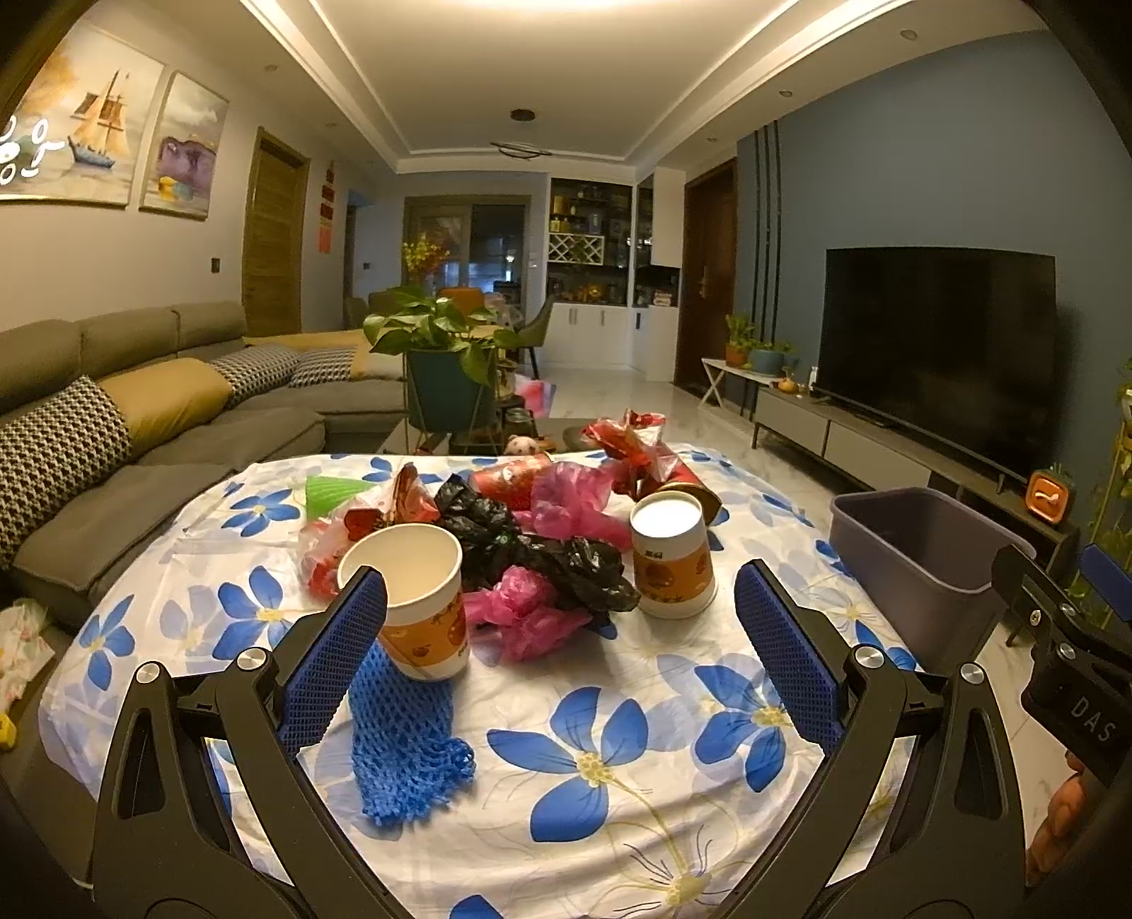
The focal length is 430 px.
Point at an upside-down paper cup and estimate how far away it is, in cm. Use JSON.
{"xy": [673, 559], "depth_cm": 29.2}
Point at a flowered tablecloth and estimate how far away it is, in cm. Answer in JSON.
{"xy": [609, 750], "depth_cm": 20.6}
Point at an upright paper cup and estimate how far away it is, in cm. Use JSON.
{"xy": [418, 601], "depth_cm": 20.0}
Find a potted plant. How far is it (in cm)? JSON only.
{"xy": [439, 360], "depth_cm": 71.6}
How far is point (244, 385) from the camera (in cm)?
156.8
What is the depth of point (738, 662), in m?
0.258
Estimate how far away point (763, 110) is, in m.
2.189
